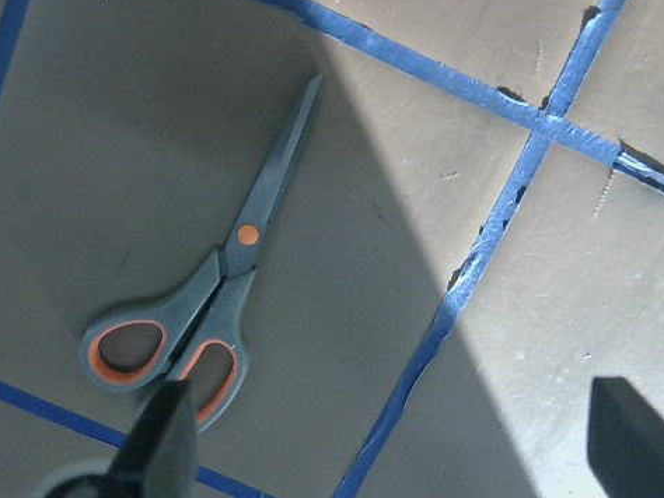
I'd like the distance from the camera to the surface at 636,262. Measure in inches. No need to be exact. ~12 inches.
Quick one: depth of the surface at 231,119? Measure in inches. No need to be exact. ~12 inches.
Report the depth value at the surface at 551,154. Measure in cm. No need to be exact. ~29 centimeters.
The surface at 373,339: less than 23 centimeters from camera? No.
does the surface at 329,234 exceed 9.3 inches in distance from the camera Yes.
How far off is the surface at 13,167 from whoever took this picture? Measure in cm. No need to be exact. ~32 centimeters.
